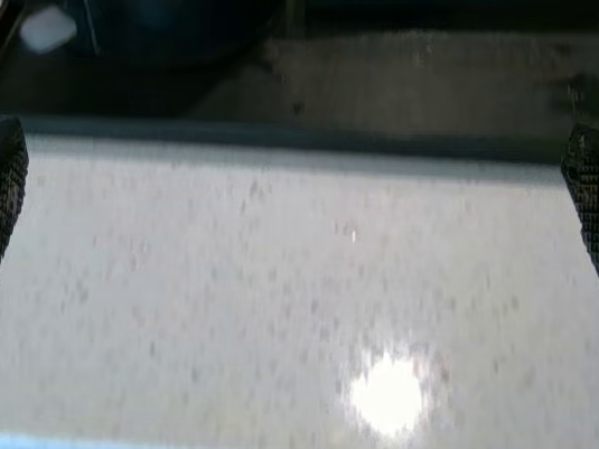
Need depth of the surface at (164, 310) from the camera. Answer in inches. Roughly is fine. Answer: roughly 13 in
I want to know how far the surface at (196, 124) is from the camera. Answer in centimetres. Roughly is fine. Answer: roughly 36 cm
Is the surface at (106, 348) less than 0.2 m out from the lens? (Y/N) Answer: N
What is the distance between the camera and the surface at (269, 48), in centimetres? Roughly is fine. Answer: roughly 39 cm
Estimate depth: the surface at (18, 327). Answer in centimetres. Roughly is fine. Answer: roughly 32 cm
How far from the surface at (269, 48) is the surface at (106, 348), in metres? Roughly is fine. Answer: roughly 0.18 m
